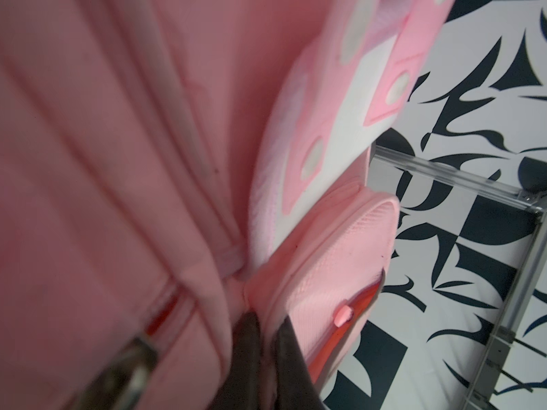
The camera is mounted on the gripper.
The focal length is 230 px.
Q: i need the depth for the point at column 483, row 193
(Unit: m) Leave out the unit.
A: 0.68
Q: i need the depth for the point at column 409, row 301
(Unit: m) Leave out the unit.
A: 0.69
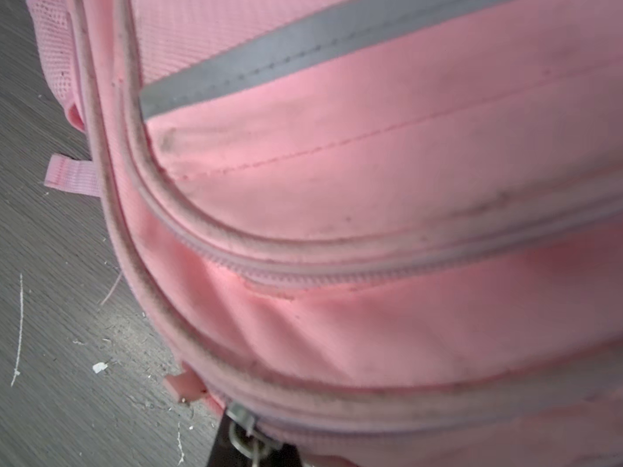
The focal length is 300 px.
Q: i need the depth for the point at column 248, row 223
(Unit: m) Leave out the unit.
A: 0.07
Q: i need the depth for the point at column 108, row 329
(Unit: m) Leave out the unit.
A: 0.19
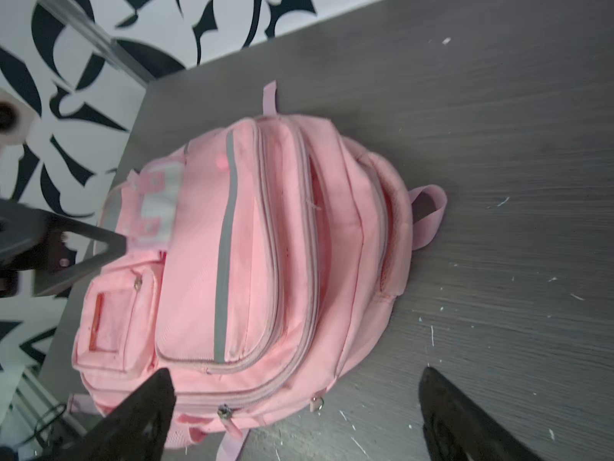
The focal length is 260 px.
Q: i need the depth for the point at column 15, row 310
(Unit: m) Leave out the unit.
A: 0.53
Q: i need the depth for the point at column 408, row 341
(Unit: m) Leave out the unit.
A: 0.25
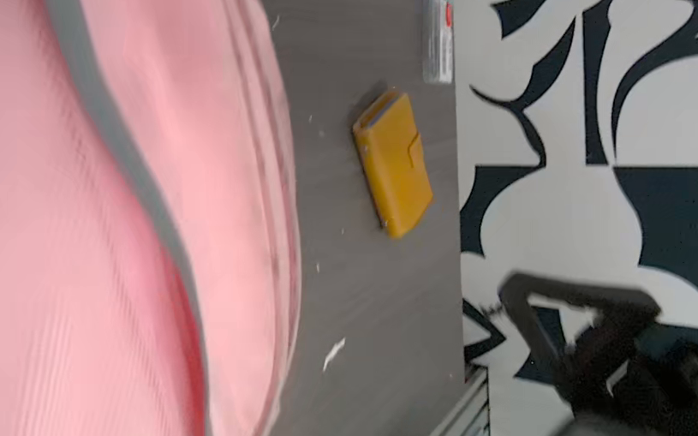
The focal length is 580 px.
Q: i need the depth for the point at column 579, row 80
(Unit: m) Leave out the unit.
A: 0.67
Q: i need the depth for the point at column 144, row 367
(Unit: m) Leave out the unit.
A: 0.19
